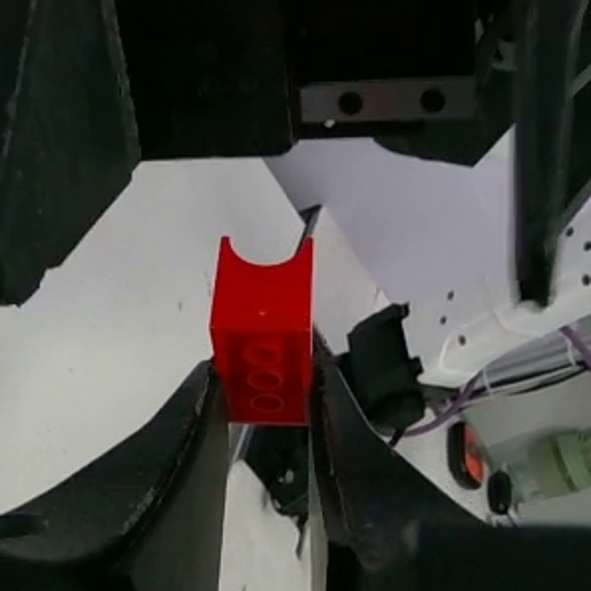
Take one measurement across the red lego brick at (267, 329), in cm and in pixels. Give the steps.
True size ≈ 1.6 cm
Edge pixels: (209, 329), (313, 329)
Size in pixels = 313 - 209 = 104 px
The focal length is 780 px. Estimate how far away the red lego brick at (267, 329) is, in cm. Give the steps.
Depth = focal length × true size / size in pixels = 780 × 1.6 / 104 = 12.0 cm
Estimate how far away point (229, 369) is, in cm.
12.8
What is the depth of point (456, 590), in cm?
3.2
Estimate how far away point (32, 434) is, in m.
0.435
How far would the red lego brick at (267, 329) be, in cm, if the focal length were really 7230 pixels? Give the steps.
Depth = focal length × true size / size in pixels = 7230 × 1.6 / 104 = 111.2 cm
